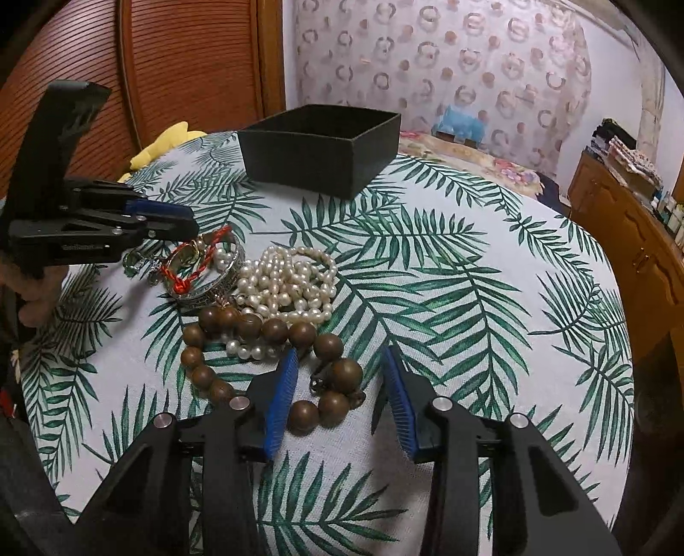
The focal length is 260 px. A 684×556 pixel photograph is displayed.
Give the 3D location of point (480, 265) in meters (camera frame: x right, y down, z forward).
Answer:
(0.101, -0.016, 0.170)

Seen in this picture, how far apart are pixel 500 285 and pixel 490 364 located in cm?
6.3

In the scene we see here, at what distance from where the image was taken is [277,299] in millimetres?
139

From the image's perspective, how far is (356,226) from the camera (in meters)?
0.197

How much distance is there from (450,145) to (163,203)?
1.337 metres

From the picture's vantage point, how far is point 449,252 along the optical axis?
17.9 cm

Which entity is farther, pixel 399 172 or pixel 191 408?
pixel 399 172

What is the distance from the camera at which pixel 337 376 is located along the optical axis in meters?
0.109

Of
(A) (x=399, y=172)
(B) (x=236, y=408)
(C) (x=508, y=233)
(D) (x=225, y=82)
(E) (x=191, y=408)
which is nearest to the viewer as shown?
(B) (x=236, y=408)

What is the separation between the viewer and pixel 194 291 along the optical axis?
0.501 feet

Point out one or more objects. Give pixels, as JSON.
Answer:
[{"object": "wooden bead bracelet", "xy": [338, 385]}]

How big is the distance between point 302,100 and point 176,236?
94.09 inches

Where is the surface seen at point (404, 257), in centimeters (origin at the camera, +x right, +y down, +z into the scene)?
(4.3, -2.1, 17.5)

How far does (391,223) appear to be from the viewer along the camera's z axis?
199mm

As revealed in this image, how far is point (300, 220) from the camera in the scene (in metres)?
0.203

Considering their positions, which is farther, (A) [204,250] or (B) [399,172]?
(B) [399,172]

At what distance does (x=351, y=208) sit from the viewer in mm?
212

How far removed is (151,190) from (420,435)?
37.9 cm
